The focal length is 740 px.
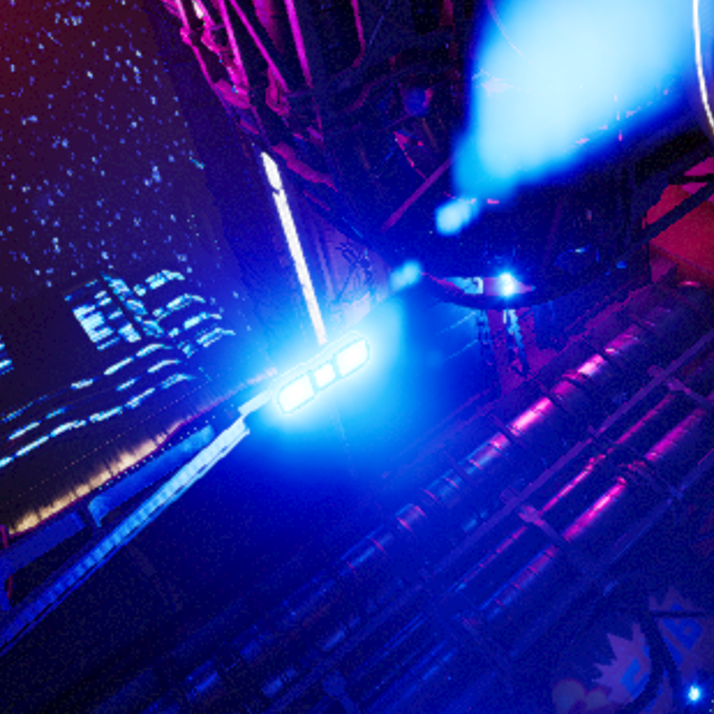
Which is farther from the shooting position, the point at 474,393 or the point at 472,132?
the point at 474,393

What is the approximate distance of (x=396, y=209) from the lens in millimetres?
10726

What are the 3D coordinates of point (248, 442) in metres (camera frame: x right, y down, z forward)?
(-1.98, 1.50, 14.66)

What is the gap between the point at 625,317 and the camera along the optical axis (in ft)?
63.6

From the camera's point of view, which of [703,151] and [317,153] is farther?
[703,151]

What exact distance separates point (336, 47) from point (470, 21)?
1832mm

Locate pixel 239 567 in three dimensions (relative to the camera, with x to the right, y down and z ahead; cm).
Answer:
(-231, 415, 1623)

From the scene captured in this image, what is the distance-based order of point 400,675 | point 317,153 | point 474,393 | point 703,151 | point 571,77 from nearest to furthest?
1. point 317,153
2. point 571,77
3. point 703,151
4. point 400,675
5. point 474,393

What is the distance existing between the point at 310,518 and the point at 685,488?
7.98m

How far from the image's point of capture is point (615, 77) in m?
11.7

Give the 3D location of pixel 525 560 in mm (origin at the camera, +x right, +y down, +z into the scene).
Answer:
(3782, 4345, 16780)

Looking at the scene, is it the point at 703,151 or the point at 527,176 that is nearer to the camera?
the point at 527,176

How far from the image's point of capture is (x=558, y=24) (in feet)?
33.2

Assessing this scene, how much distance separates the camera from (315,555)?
16562mm

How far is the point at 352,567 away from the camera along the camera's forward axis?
53.6 ft

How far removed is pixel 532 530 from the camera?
1691 centimetres

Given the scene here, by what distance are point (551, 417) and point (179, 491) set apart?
14.3 m

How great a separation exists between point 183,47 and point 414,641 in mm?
31971

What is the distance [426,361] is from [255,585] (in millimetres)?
5750

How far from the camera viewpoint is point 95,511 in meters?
4.77

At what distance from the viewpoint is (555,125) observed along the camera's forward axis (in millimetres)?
13948

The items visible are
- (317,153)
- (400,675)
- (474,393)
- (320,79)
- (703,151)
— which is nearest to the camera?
(320,79)

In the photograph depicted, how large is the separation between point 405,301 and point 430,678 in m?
7.01
